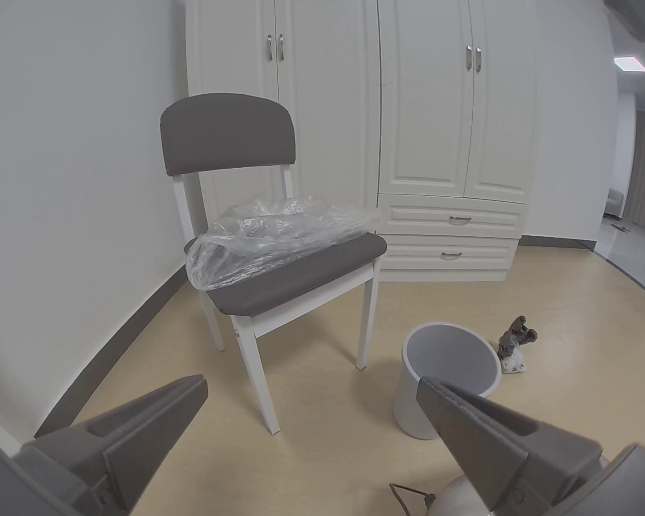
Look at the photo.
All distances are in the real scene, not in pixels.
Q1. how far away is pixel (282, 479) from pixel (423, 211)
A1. 1.069 m

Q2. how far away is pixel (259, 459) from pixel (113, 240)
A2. 0.887 m

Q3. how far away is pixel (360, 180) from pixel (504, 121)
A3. 0.711 m

